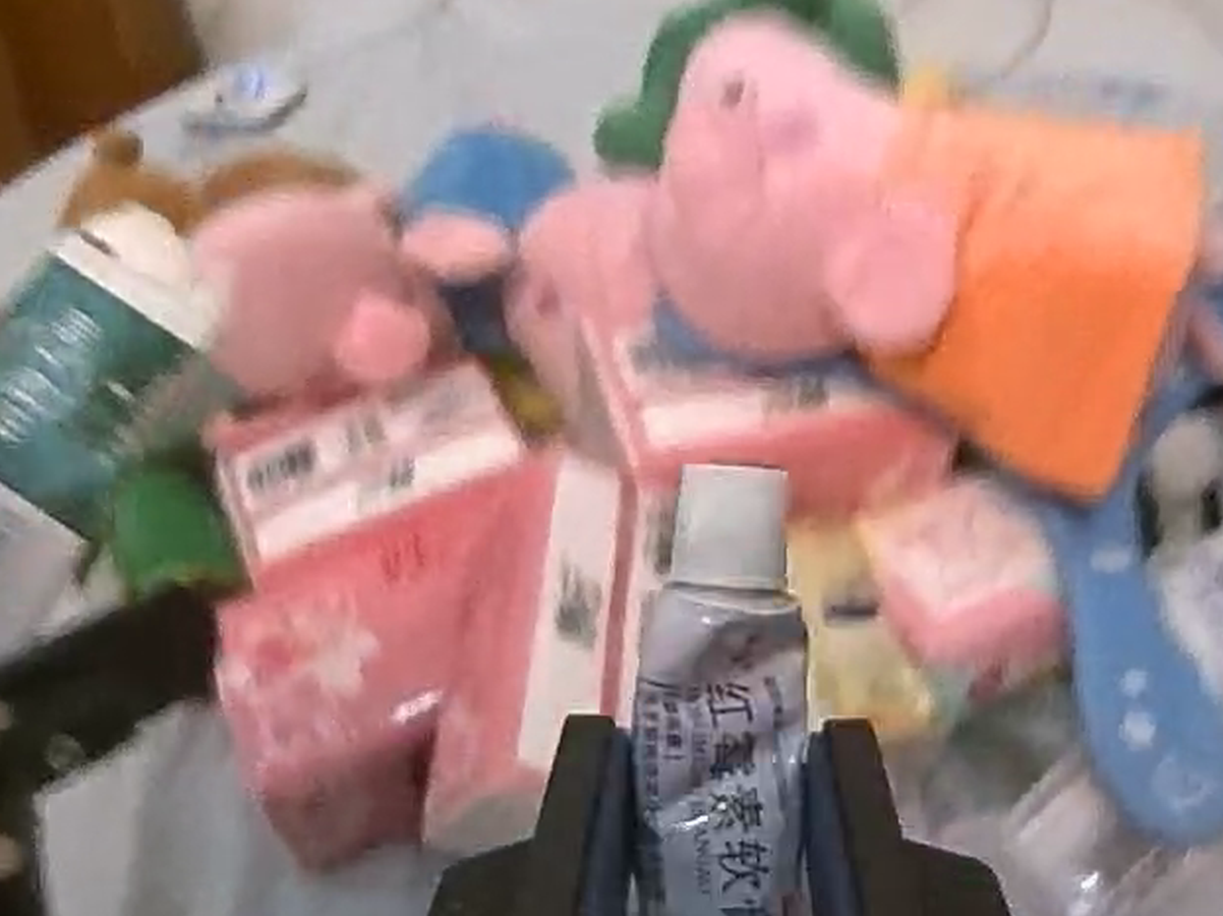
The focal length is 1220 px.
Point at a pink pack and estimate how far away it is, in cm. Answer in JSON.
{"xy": [964, 572], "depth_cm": 38.5}
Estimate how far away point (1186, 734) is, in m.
0.33
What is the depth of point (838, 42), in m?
0.48
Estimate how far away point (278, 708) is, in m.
0.36
